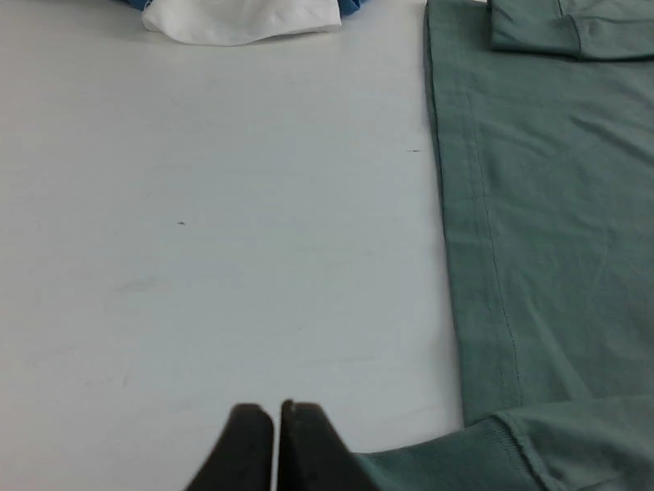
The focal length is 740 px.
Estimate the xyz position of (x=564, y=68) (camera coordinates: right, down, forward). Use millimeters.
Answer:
(155, -116, 507)

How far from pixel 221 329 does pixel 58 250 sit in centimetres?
9.5

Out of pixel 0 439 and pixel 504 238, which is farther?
pixel 504 238

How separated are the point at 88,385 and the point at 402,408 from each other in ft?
0.393

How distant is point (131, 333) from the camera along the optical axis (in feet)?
0.980

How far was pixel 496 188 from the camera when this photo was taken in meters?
0.394

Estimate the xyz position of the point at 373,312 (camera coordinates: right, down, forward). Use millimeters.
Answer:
(20, 29, 317)

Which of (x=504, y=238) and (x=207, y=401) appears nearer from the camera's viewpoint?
(x=207, y=401)

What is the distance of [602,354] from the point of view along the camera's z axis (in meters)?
0.305

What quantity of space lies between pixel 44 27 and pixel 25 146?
0.171 m

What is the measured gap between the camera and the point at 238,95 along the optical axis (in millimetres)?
464

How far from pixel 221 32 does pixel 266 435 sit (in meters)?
0.467

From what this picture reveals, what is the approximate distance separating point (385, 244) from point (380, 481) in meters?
0.132

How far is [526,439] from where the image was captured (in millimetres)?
264

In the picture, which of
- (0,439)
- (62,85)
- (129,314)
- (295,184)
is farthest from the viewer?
(62,85)

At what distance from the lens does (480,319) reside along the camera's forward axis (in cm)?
31.7

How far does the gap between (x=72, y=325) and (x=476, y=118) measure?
0.884 ft

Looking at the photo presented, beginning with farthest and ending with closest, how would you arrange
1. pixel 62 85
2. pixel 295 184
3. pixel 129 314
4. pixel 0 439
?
pixel 62 85 > pixel 295 184 > pixel 129 314 > pixel 0 439

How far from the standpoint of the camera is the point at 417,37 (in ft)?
1.790

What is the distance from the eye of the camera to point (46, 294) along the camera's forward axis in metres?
0.314

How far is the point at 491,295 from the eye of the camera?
1.076ft

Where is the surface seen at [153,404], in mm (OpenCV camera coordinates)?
(-65, 60, 271)

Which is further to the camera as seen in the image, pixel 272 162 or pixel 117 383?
pixel 272 162
